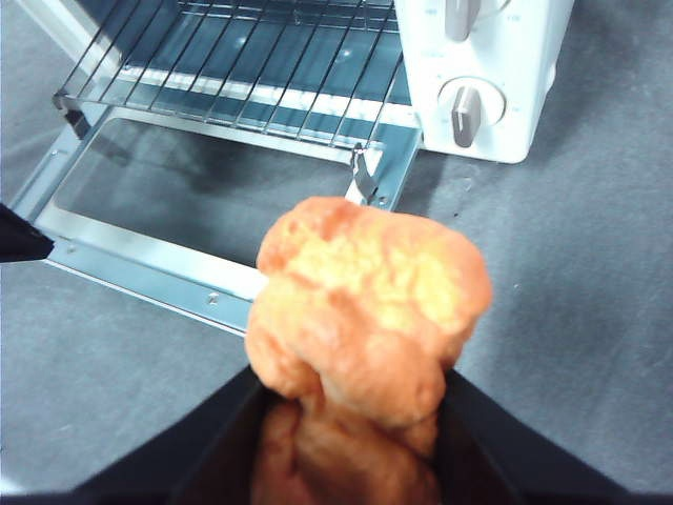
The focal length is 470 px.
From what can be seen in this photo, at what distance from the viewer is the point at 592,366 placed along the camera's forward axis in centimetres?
26.5

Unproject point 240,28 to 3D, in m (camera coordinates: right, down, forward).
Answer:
(-0.093, -0.197, 0.423)

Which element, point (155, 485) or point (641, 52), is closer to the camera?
point (155, 485)

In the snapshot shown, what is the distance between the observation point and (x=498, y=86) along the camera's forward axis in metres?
0.246

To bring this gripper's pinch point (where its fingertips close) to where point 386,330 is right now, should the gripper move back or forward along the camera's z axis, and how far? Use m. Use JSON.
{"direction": "back", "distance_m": 0.034}

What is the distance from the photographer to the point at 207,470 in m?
0.076

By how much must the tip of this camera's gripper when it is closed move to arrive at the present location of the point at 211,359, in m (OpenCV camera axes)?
(-0.091, 0.044, 0.198)

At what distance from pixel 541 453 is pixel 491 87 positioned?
0.698 ft

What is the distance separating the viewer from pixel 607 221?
29.8cm

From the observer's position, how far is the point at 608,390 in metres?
0.259

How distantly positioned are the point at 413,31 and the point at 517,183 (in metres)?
0.137

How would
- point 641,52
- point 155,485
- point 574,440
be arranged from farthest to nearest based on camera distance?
point 641,52 > point 574,440 > point 155,485

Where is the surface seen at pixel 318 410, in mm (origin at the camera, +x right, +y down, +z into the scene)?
(-5, 30, 90)

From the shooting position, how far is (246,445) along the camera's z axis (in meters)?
0.095

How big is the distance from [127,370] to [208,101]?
0.695 feet

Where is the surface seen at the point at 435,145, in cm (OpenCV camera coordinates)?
(6.0, -7.0, 31.4)

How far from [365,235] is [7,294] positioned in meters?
0.402

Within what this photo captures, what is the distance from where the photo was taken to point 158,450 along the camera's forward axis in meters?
0.077

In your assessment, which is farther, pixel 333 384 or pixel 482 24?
pixel 482 24

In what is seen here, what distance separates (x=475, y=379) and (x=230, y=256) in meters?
0.191

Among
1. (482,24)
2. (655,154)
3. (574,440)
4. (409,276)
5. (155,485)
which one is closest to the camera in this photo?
(155,485)

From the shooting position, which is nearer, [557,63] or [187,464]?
[187,464]

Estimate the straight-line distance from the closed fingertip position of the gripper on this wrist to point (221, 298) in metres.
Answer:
0.190

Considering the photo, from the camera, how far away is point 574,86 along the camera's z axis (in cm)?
34.4

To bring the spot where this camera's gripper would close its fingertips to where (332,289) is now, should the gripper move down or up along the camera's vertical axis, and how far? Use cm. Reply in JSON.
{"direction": "up", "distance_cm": 2.2}

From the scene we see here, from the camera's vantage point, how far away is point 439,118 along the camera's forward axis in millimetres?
285

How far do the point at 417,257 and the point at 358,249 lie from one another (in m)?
0.012
